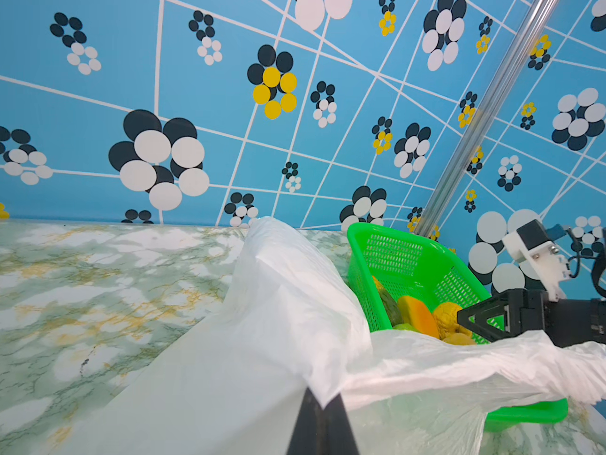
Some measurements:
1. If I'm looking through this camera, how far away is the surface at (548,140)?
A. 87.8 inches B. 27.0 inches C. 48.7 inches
B
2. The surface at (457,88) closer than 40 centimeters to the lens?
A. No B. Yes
A
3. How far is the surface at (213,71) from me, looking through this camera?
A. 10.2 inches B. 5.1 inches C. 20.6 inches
C
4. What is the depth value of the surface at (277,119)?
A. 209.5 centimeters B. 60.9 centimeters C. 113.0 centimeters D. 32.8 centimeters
B
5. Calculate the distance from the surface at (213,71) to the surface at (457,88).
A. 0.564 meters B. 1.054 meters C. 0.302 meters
A
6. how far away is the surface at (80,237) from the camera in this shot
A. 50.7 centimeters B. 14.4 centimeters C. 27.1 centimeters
A
